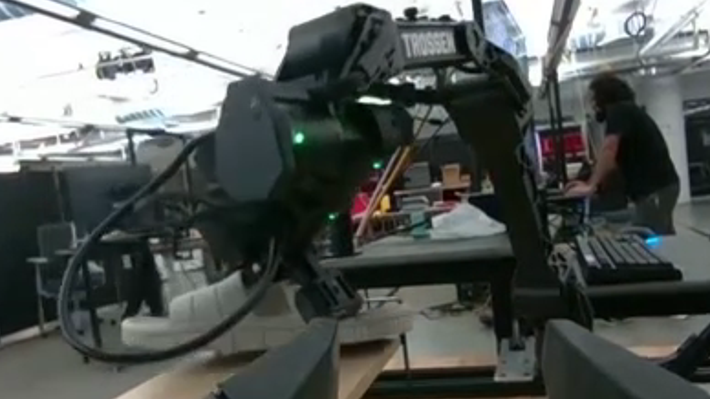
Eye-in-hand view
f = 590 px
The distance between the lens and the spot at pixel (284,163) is 36 cm.
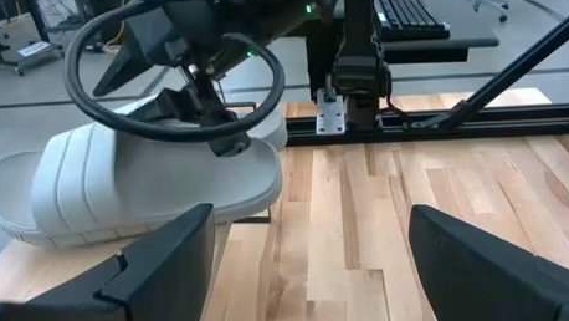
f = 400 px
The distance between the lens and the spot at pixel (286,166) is 70 cm.
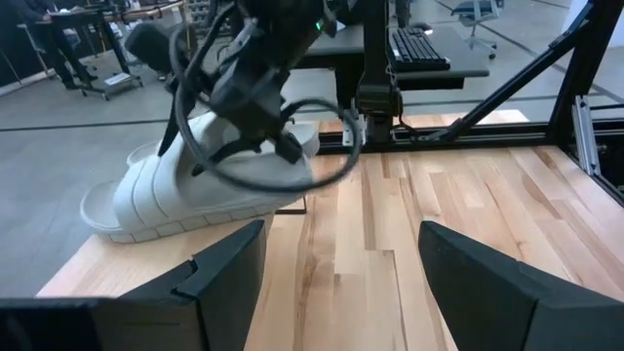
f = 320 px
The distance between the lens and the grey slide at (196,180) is 33 cm.
